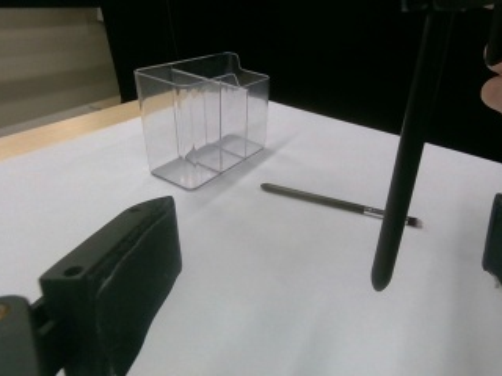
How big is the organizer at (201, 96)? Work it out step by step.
Actual span ~ 12.9 cm
Edges: (143, 131), (265, 112)
Span in pixels = sqrt((265 - 143)**2 + (131 - 112)**2) = 123 px
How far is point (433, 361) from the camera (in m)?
0.200
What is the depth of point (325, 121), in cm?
50.9
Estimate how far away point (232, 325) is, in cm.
20.6
